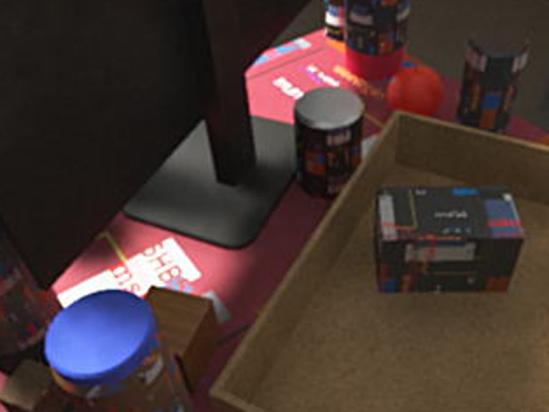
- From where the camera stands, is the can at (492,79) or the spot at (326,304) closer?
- the spot at (326,304)
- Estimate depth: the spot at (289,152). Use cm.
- 70.7 centimetres
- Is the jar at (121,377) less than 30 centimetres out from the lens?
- no
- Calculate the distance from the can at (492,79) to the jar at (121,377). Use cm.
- 50.9 centimetres
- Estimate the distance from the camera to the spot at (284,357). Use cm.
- 51.4 centimetres
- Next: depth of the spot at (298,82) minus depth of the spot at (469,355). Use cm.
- 33.5 centimetres
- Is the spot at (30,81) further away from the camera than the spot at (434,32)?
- no
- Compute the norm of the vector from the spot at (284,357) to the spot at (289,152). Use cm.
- 27.8 centimetres
